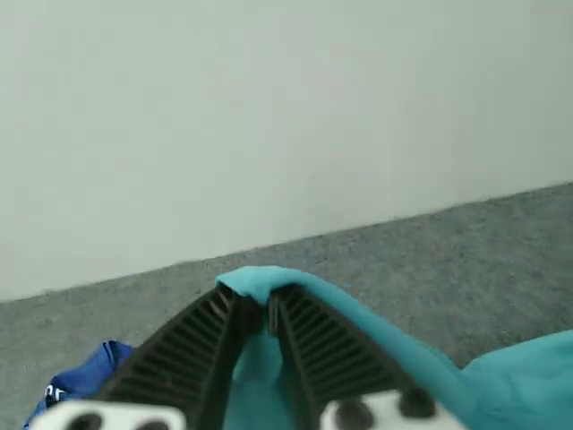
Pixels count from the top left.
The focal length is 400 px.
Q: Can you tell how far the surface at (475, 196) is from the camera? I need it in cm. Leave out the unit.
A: 61.0
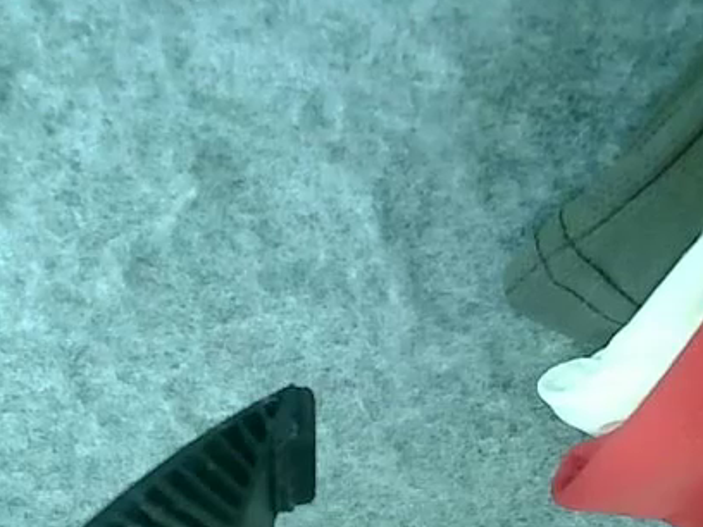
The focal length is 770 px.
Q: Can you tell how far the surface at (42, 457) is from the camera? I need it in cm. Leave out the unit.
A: 19.3
